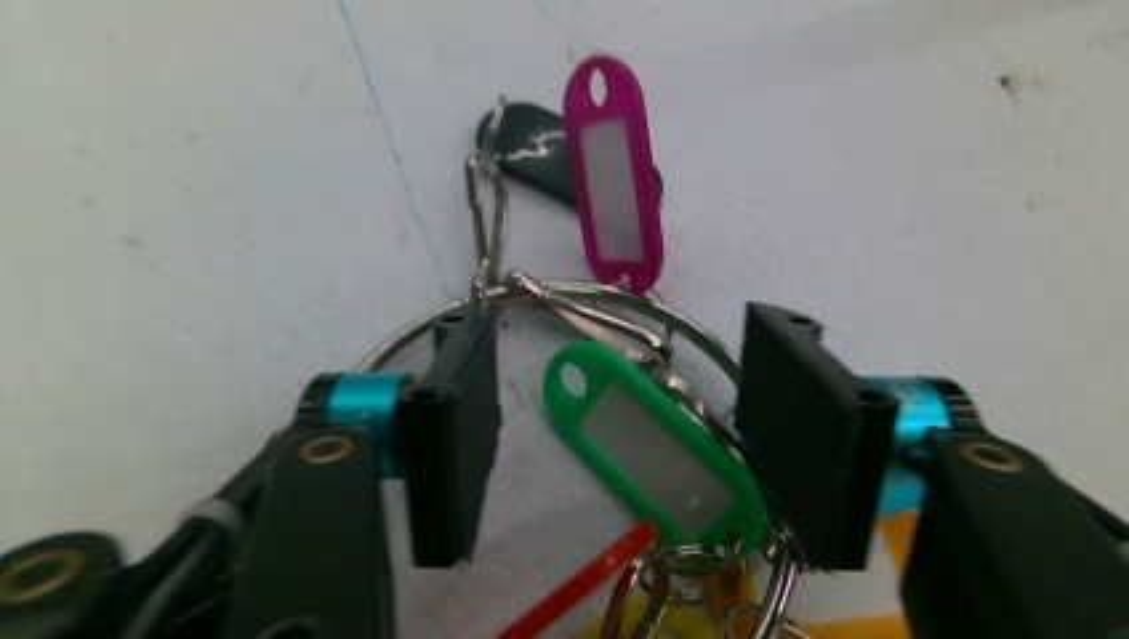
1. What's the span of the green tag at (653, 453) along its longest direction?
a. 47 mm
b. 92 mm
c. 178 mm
a
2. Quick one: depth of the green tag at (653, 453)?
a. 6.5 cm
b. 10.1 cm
b
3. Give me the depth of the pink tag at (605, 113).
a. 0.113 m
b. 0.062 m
a
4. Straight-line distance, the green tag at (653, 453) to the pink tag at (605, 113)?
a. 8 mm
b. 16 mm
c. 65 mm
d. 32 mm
c
